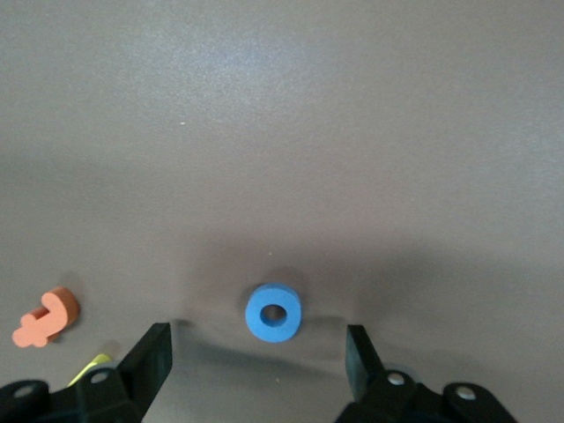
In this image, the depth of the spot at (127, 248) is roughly 15.6 cm.
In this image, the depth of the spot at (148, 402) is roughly 12.5 cm.
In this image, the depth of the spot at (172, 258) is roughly 15.6 cm.
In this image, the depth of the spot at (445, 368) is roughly 15.7 cm.
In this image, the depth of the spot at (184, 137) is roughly 14.9 cm.
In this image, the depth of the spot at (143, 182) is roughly 15.2 cm.
